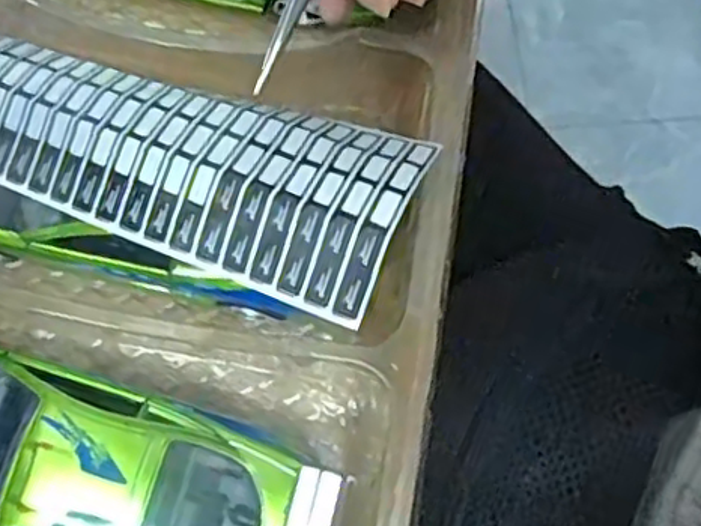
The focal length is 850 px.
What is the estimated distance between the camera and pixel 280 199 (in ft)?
0.633

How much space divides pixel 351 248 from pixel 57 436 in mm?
79

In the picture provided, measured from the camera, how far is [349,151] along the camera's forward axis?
0.666 feet

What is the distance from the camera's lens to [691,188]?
1.117m

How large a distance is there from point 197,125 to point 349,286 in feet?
0.180

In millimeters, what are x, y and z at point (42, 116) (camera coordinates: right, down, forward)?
(-78, -37, 206)

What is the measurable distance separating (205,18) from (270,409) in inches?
4.79

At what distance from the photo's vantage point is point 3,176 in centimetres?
20.7

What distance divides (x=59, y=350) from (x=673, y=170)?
1.016 m

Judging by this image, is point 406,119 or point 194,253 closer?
point 194,253

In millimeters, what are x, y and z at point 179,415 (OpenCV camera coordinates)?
(-42, 37, 204)

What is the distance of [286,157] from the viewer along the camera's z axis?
200 mm

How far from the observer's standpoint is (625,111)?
111.8 cm

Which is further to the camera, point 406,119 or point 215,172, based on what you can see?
point 406,119

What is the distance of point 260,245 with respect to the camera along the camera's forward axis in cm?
19.5

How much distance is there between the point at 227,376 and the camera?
241 mm

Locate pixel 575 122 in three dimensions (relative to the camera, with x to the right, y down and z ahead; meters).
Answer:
(0.279, -0.180, 1.107)

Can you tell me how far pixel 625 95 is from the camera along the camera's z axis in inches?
44.14

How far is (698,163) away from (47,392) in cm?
107.0

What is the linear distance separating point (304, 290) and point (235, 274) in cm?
1.7
